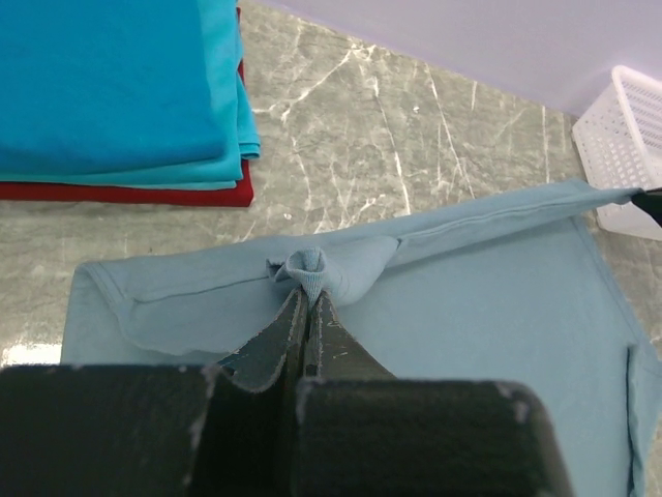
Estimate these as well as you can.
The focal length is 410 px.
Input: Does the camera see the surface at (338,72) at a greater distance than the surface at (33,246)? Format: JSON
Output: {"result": true}
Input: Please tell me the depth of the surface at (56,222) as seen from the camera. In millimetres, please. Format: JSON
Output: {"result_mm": 307}
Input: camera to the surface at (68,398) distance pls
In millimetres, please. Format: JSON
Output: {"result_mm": 33}
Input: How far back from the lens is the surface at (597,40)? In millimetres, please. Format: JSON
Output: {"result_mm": 557}
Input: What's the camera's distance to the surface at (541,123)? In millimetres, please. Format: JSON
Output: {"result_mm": 648}
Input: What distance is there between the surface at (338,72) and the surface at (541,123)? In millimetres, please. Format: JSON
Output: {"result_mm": 367}
